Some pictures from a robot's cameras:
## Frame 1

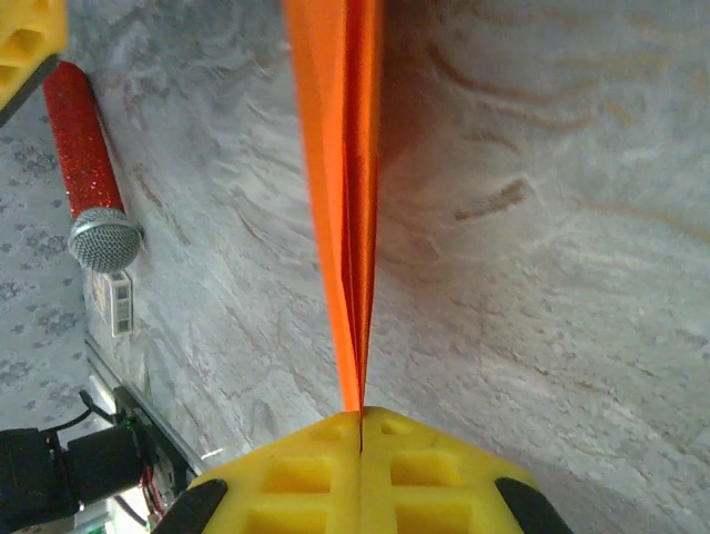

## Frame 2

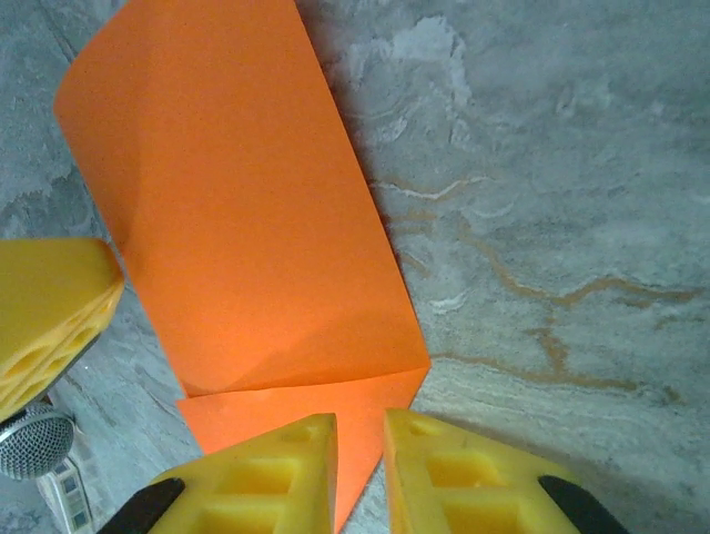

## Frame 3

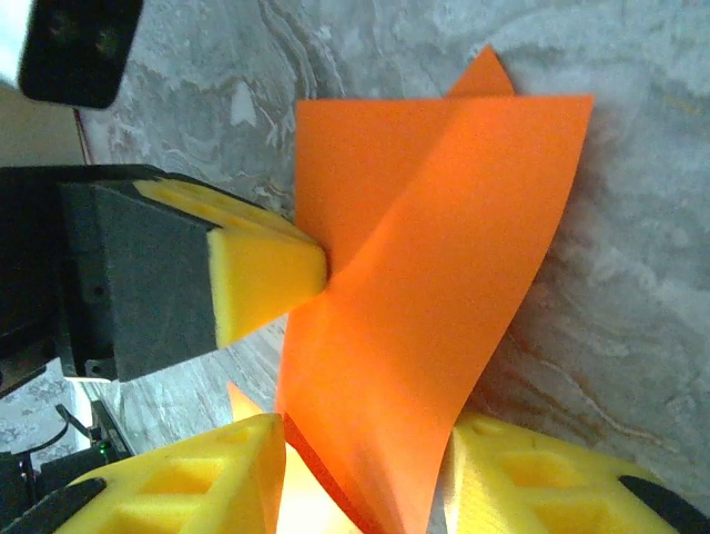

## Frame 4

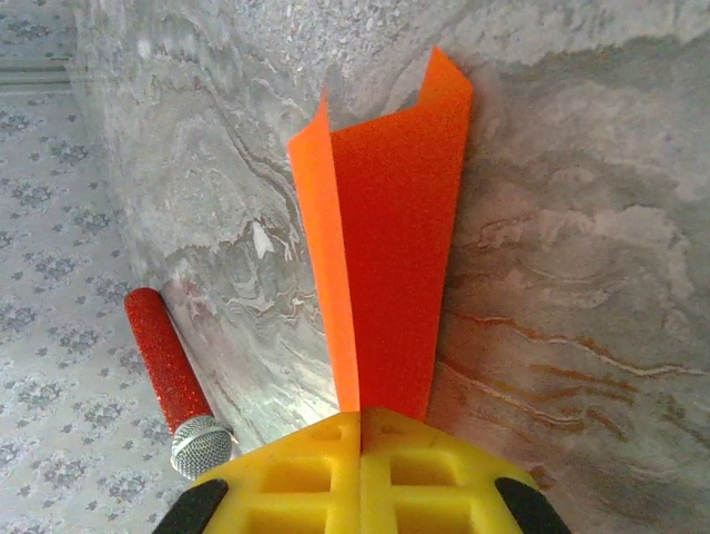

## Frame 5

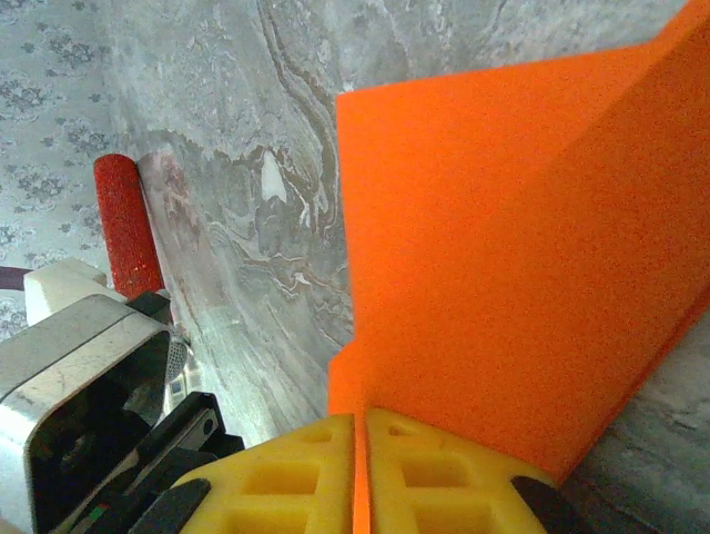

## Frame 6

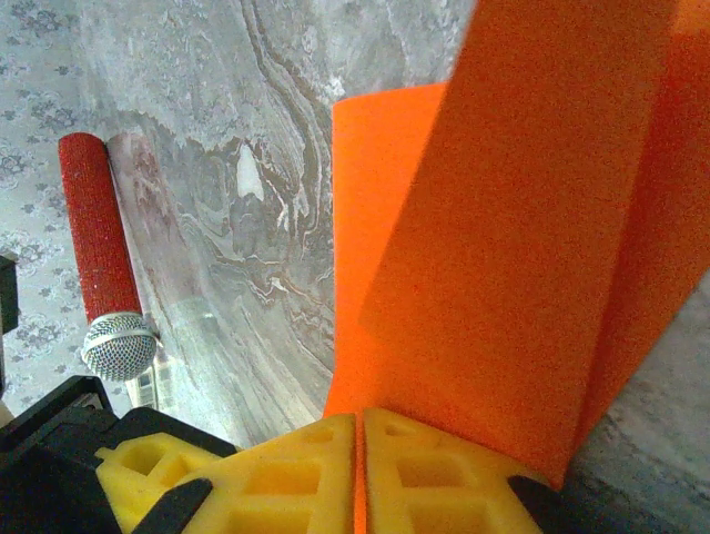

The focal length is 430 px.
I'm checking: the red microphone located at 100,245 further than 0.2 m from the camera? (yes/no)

Yes.

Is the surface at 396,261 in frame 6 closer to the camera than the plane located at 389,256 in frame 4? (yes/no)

Yes.

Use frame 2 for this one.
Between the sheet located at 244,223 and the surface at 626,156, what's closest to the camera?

surface at 626,156

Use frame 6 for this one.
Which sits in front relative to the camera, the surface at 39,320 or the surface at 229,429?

surface at 229,429

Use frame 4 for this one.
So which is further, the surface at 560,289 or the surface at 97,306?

surface at 97,306

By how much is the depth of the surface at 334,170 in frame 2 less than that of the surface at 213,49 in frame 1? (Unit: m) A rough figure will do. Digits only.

0.13

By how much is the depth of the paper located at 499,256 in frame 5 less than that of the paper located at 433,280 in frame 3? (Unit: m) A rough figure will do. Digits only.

0.05

